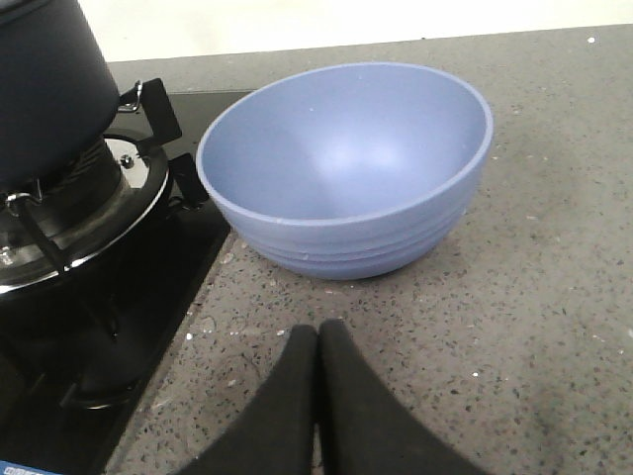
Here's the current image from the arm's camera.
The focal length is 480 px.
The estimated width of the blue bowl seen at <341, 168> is 13.0 cm.
